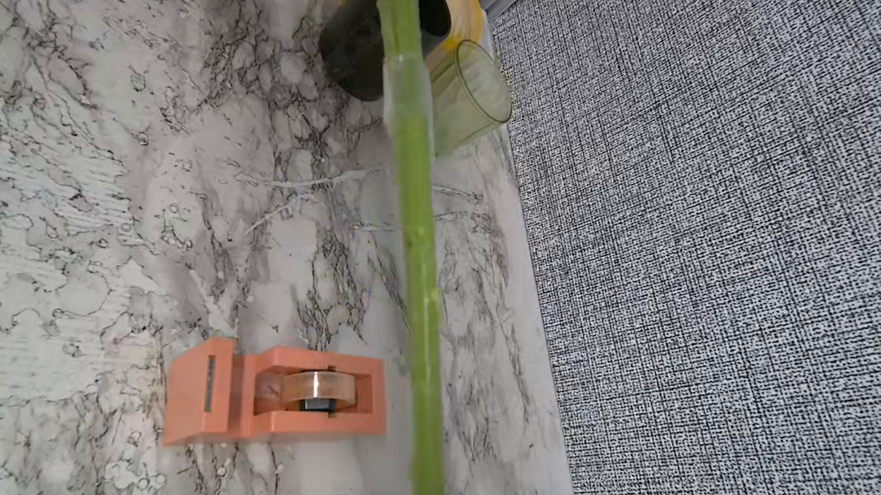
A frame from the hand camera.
**Question:** A puck slides from the orange dispenser horizontally toward the left border of the image. Will it go over the image's central vertical line?
(A) yes
(B) no
**Answer:** (B) no

**Question:** If the camera focused exactly on the orange dispenser, would the dark cup at (352, 35) be blurred because it lies in front of the focus or behind the focus?
(A) in front of the focus
(B) behind the focus
**Answer:** (B) behind the focus

**Question:** Suppose the frame were flipped horizontally; would the green cup at (470, 91) then be leftward of the orange dispenser?
(A) no
(B) yes
**Answer:** (B) yes

**Question:** In pixel coordinates where y counts downward from the top row, which of the dark cup at (352, 35) or the orange dispenser has the smaller y value?
(A) the orange dispenser
(B) the dark cup
**Answer:** (B) the dark cup

**Question:** If a depth image from this camera shows near things brighter, would the dark cup at (352, 35) appear brighter than the orange dispenser?
(A) no
(B) yes
**Answer:** (A) no

